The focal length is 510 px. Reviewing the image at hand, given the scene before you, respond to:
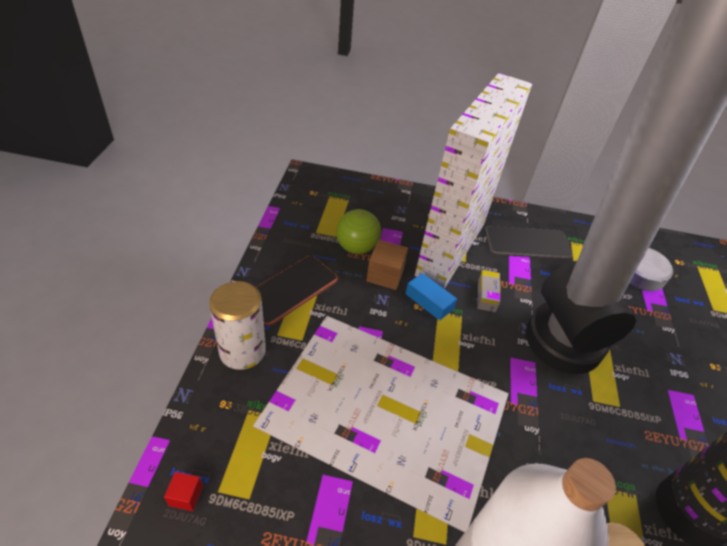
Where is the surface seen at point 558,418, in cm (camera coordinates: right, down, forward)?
(27.6, 20.5, 72.8)

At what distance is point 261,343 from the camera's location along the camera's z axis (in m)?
0.72

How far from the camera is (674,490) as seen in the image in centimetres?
62.4

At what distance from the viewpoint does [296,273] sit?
33.87 inches

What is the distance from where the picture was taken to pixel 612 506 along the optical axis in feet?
2.13

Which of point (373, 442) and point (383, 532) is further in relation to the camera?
point (373, 442)

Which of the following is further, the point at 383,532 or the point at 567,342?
the point at 567,342

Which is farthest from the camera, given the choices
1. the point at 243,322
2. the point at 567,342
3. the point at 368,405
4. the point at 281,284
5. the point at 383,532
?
the point at 281,284

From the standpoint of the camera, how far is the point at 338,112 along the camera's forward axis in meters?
2.53

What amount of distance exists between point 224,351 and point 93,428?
86.8 cm

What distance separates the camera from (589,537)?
0.36 m

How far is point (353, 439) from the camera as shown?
0.68 metres

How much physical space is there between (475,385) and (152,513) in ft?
1.49

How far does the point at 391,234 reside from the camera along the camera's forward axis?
37.80 inches

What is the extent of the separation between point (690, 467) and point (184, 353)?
1289mm

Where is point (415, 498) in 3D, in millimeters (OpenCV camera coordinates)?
(64, 277, 634)

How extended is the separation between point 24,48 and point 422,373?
1803mm

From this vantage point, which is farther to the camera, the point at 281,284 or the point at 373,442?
the point at 281,284

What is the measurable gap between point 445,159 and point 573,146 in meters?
1.33

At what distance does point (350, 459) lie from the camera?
0.66 meters

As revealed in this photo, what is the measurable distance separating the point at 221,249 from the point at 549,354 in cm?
132.5

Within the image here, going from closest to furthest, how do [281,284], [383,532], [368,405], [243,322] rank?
[383,532] < [243,322] < [368,405] < [281,284]

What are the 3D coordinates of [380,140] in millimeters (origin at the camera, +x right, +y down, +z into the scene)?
(78, -615, 2390)
